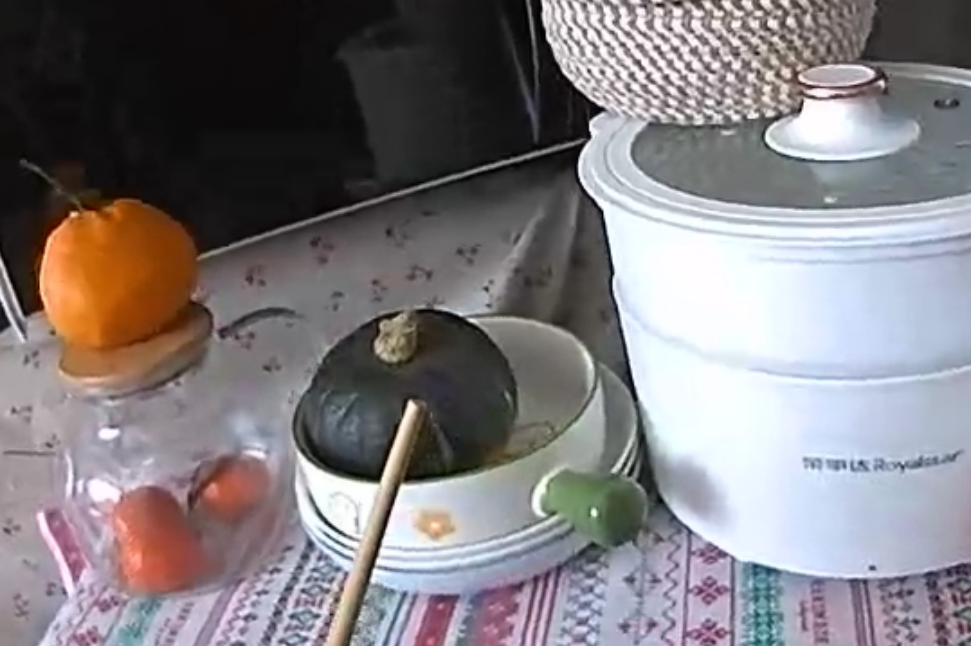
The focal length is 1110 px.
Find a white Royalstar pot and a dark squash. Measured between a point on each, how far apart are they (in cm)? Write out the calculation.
White Royalstar pot: pixel (824, 278), depth ≈ 38.1 cm
Dark squash: pixel (435, 358), depth ≈ 51.0 cm
Gap in the image plane ≈ 14.4 cm
Depth gap = 51.0 - 38.1 = 12.9 cm
Total distance = √(gap in the image plane² + depth gap²) = √(14.4² + 12.9²) = 19.3 cm
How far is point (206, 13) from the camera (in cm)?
57.7
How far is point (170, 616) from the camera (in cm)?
55.5
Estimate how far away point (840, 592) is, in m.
0.476
